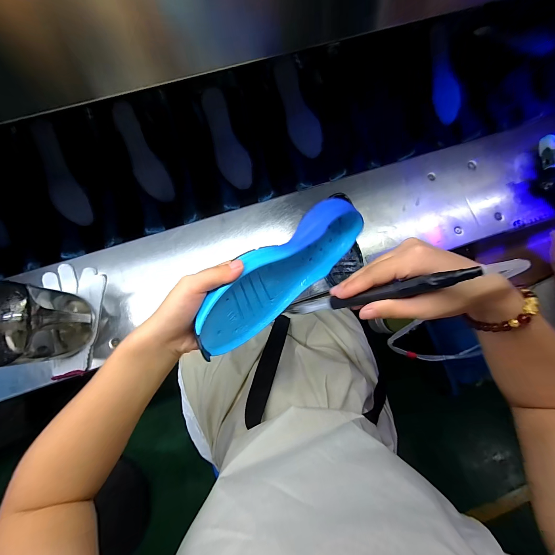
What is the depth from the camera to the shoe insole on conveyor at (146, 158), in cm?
59.4
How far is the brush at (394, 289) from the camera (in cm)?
22.4
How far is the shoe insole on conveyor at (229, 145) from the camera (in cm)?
60.0
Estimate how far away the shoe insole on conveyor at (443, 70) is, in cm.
64.6
